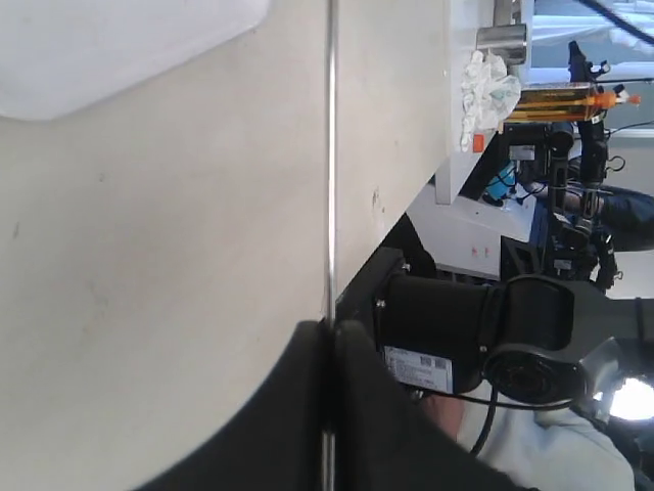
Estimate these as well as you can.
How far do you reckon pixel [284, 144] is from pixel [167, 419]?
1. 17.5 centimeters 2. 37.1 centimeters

1

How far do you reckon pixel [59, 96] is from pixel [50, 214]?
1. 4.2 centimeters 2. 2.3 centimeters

1

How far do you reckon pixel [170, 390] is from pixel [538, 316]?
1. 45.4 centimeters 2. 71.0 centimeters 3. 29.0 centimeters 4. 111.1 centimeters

3

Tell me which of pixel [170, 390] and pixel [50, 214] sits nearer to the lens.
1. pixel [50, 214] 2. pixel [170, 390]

1

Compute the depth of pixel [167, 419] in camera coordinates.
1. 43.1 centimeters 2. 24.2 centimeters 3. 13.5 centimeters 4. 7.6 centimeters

2

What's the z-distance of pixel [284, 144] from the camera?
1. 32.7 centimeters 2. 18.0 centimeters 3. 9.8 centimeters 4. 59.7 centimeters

1

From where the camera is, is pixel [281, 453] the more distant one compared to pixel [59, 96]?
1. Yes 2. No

2

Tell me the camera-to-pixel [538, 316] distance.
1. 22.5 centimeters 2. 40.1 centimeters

2

